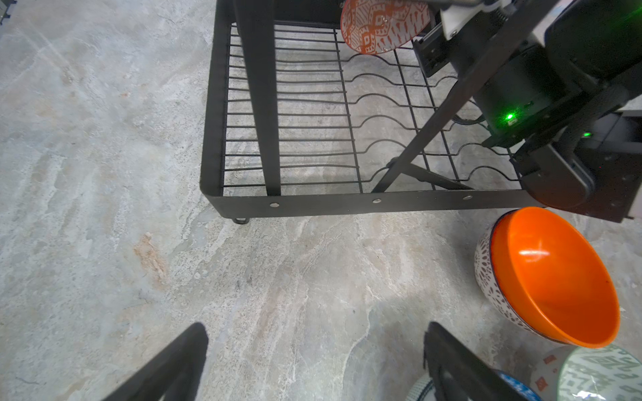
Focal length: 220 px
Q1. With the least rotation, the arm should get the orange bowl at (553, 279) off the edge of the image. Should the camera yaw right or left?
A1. left

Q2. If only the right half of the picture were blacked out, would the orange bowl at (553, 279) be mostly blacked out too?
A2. yes

